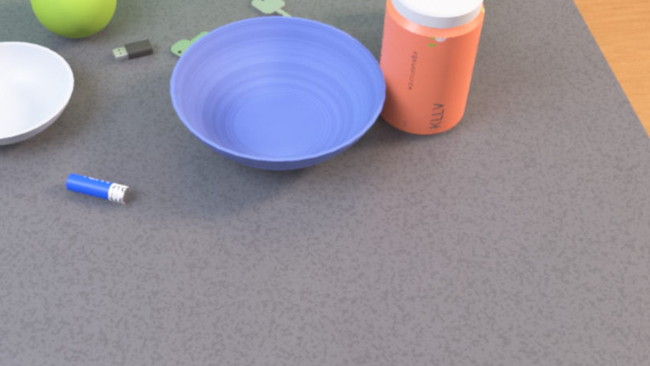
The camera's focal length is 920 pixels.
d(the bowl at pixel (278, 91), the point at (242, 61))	4.3 centimetres
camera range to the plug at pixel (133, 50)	87.1 centimetres
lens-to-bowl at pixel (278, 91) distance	84.9 centimetres
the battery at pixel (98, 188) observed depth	75.1 centimetres
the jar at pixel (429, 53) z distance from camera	74.8 centimetres
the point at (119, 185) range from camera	75.4 centimetres
